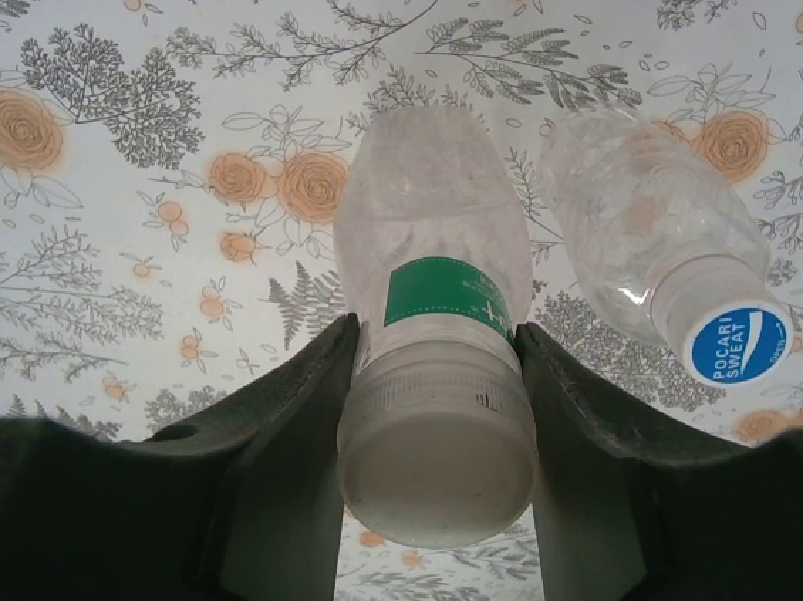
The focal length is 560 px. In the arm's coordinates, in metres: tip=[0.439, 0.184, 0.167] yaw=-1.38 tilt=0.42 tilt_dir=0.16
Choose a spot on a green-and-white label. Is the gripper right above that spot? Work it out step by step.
Green-and-white label: at (445, 291)
Where the gripper would land: (438, 329)
Gap right in the image ≈ 0.001 m
Gap up in the image ≈ 0.017 m
Image right, in the arm's axes = (cos(yaw), sin(yaw)) = (cos(-1.38), sin(-1.38)) = (0.190, -0.982)
Image up, in the arm's axes = (-sin(yaw), cos(yaw)) = (0.982, 0.190)
Move = gap right · image right + gap up · image up = 0.001 · (0.190, -0.982) + 0.017 · (0.982, 0.190) = (0.017, 0.002) m
Target = tip + move = (0.439, 0.184) + (0.017, 0.002) = (0.456, 0.186) m
Length of the move = √(0.017² + 0.002²) = 0.017 m
Lined up (within 0.02 m)? 0.017 < 0.02, so yes
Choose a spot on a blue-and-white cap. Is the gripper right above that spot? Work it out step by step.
Blue-and-white cap: at (738, 345)
Where the gripper would land: (438, 329)
Gap right in the image ≈ 0.078 m
Gap up in the image ≈ -0.002 m
Image right, in the arm's axes = (cos(yaw), sin(yaw)) = (cos(-1.38), sin(-1.38)) = (0.190, -0.982)
Image up, in the arm's axes = (-sin(yaw), cos(yaw)) = (0.982, 0.190)
Move = gap right · image right + gap up · image up = 0.078 · (0.190, -0.982) + (-0.002) · (0.982, 0.190) = (0.013, -0.077) m
Target = tip + move = (0.439, 0.184) + (0.013, -0.077) = (0.452, 0.107) m
Length of the move = √(0.013² + (-0.077)²) = 0.078 m
Lined up (within 0.02 m)? 0.078 ≥ 0.02, so no
